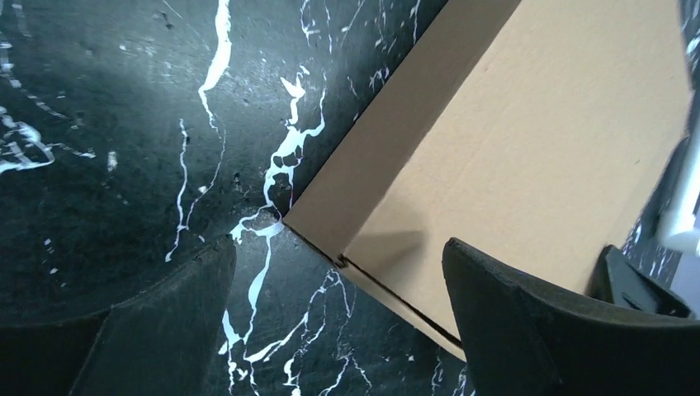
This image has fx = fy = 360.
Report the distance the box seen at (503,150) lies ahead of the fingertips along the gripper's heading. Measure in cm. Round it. 5 centimetres
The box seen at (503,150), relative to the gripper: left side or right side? right
